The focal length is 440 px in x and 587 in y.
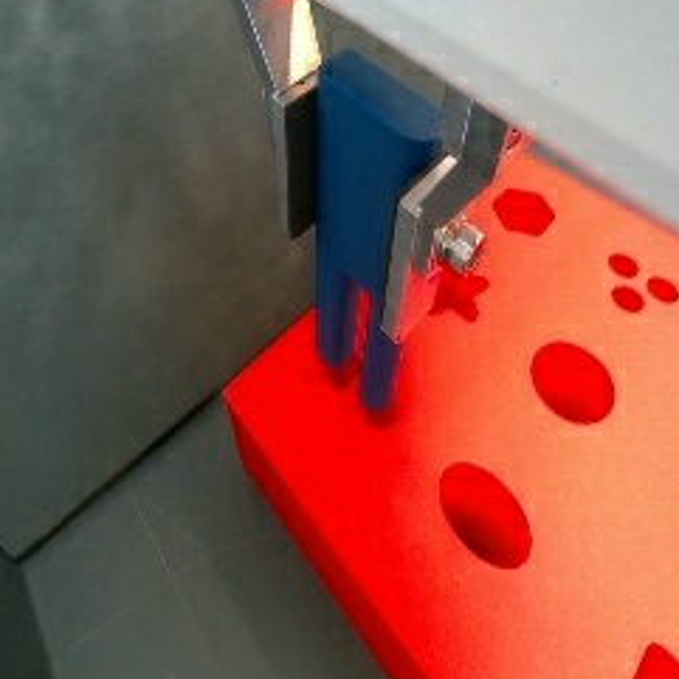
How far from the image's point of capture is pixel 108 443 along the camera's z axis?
0.740ft

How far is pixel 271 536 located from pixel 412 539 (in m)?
0.08

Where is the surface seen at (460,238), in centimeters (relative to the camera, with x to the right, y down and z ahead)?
(3.0, -1.9, 10.9)

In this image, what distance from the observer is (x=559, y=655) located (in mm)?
144

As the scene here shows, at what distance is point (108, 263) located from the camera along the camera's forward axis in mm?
227

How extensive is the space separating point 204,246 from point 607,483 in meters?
0.22

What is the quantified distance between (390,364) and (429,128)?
0.07 metres

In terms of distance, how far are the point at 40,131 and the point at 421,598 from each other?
0.24 meters

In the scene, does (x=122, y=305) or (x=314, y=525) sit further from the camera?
(x=122, y=305)

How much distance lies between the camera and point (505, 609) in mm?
151

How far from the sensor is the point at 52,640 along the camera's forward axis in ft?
0.63

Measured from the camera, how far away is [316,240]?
15.7cm

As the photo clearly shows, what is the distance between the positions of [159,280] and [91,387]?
0.179ft

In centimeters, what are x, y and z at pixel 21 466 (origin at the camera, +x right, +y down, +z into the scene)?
(-15.4, 4.6, 20.6)

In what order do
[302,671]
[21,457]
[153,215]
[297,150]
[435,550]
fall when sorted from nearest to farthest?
[297,150]
[435,550]
[302,671]
[21,457]
[153,215]

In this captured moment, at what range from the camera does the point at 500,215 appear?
0.884ft

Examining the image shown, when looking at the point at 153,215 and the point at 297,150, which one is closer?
the point at 297,150

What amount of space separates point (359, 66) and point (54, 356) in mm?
182

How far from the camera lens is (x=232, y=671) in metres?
0.18

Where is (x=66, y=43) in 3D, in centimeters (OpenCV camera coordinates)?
(-13.9, -11.3, 21.9)

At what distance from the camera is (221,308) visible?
10.14 inches

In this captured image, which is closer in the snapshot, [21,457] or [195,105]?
[21,457]

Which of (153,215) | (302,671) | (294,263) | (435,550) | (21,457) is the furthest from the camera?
(294,263)
